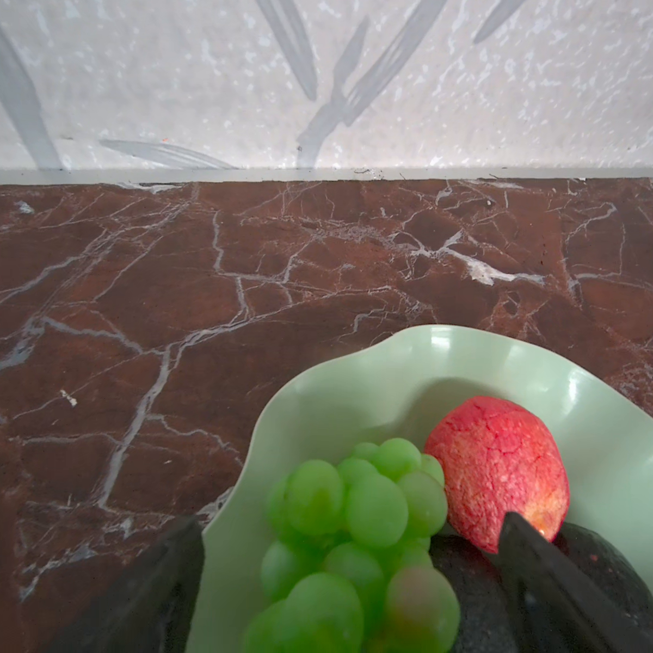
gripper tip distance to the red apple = 3.1 inches
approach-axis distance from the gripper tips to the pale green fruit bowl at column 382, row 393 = 3.0 inches
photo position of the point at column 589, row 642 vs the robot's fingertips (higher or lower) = Lower
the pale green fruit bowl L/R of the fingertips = Right
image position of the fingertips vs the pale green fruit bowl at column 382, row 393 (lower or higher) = Lower
